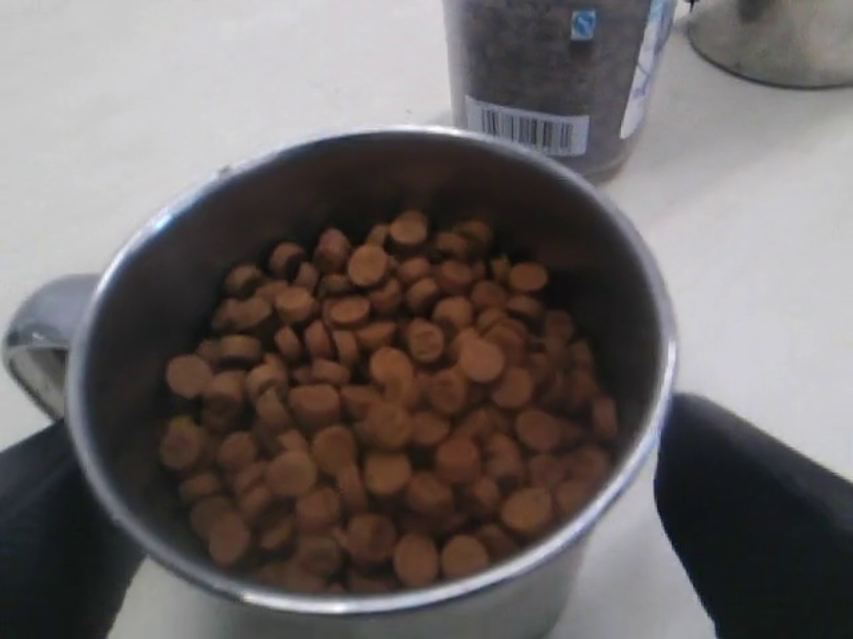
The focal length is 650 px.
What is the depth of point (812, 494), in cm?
8.5
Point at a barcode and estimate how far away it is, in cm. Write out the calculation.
Pixel: (557, 136)
Edge pixels: (467, 118), (587, 138)
Size in the image = sqrt((587 - 467)^2 + (138 - 118)^2) = 122 px
Real size: about 3.8 cm
Distance from the camera = focal length * real size / size in the image = 650 * 3.8 / 122 = 20.2 cm
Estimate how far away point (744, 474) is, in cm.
9.3
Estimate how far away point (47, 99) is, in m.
0.275
